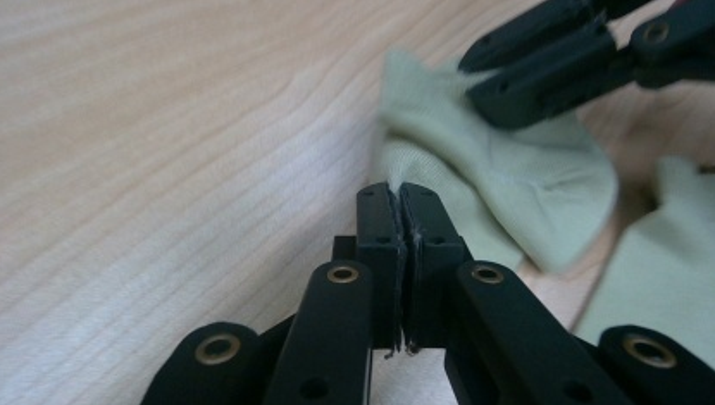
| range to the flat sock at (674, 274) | 14.2cm |
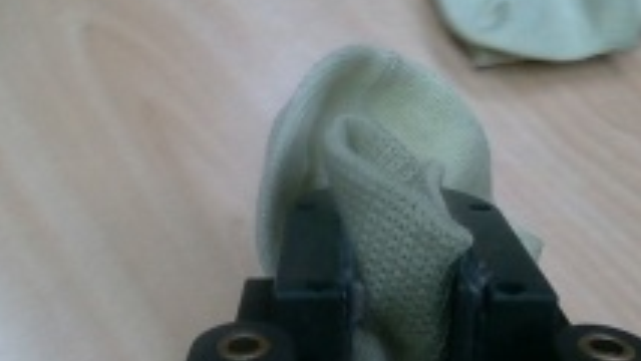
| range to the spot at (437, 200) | 9.5cm |
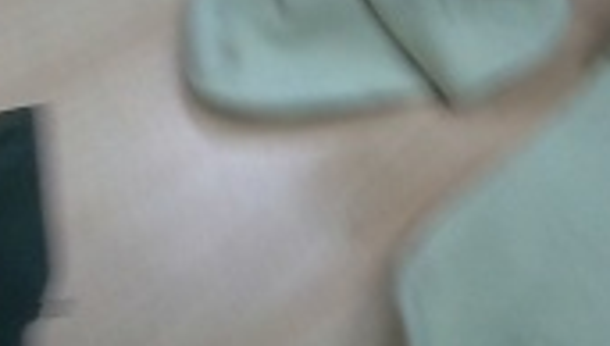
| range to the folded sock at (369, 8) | 22.2cm |
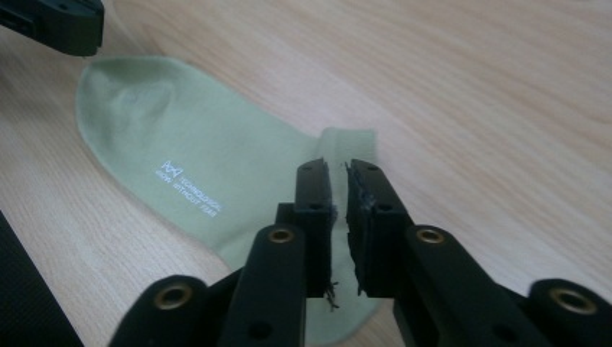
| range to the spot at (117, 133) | 17.3cm |
